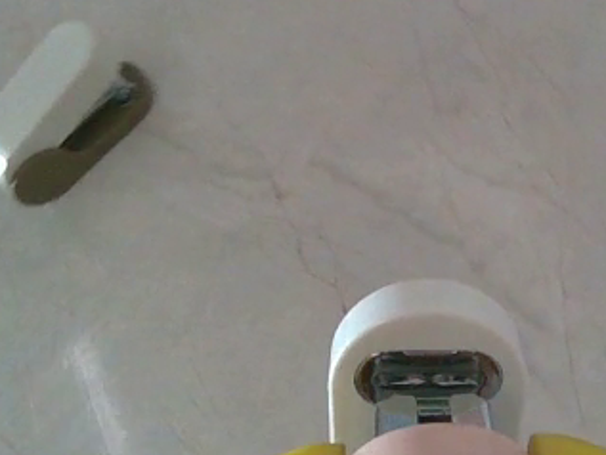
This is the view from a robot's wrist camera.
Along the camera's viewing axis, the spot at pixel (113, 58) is 27.8 cm out.
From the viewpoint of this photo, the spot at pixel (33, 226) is 30.1 cm away.
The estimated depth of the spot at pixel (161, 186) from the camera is 29.5 cm.
